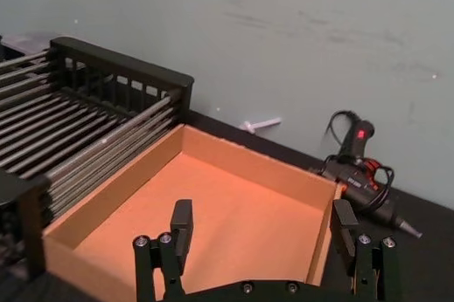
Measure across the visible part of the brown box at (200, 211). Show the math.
Physical size ≈ 27.2 cm
Endpoints: (45, 233), (338, 192)
Size in pixels = √((338 - 45)² + (233 - 192)²) = 296 px
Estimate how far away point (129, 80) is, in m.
0.44
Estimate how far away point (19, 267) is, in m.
0.26
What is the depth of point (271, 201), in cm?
38.7
